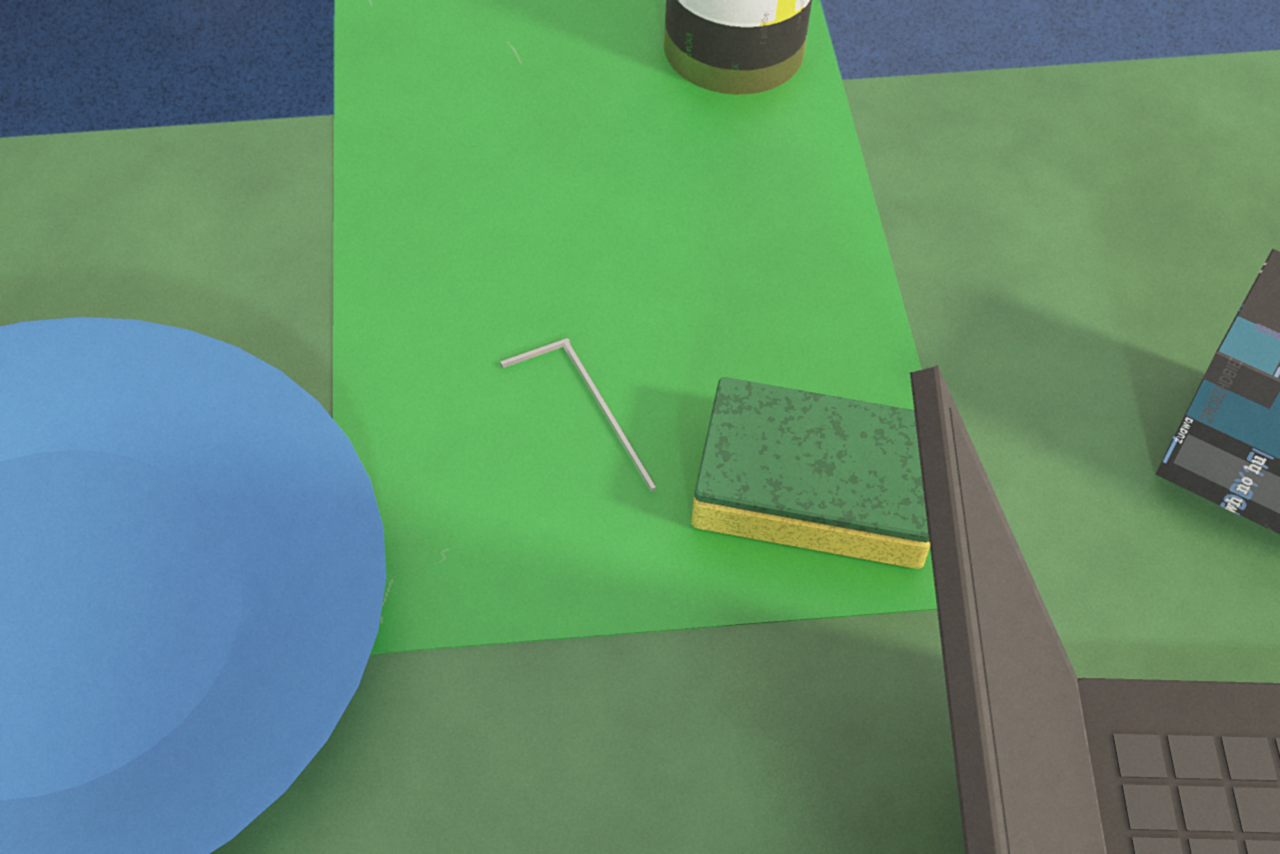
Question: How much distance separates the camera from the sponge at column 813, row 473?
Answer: 61.3 cm

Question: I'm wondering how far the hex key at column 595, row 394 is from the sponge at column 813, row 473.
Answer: 10.1 cm

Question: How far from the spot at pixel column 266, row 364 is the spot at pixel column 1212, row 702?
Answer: 37.7 cm

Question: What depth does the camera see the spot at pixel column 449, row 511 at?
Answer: 62.6 cm

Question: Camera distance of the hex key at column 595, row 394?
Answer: 66.0 cm

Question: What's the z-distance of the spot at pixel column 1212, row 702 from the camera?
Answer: 57.5 cm

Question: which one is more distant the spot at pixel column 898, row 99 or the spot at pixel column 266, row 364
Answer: the spot at pixel column 898, row 99

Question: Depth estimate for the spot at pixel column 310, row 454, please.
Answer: 62.0 cm

